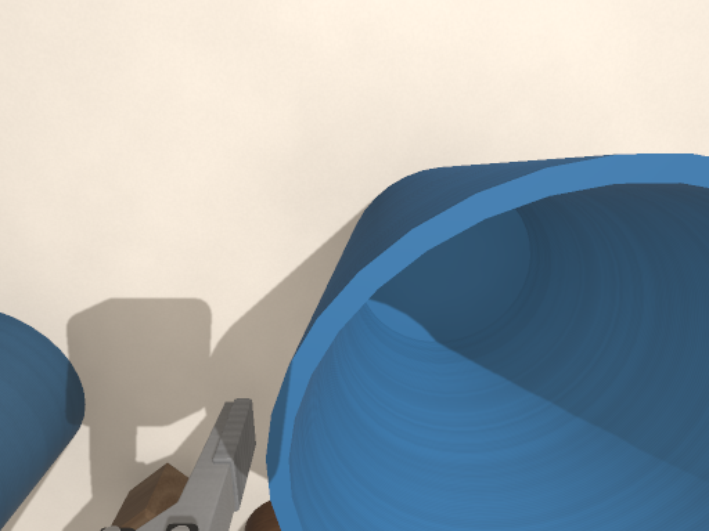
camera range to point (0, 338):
5 inches
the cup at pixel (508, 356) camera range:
5 inches
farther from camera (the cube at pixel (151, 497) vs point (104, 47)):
the cube at pixel (151, 497)
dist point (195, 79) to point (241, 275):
2 inches
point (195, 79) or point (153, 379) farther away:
point (153, 379)
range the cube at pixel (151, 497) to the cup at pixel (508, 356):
5 inches
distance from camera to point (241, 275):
5 inches
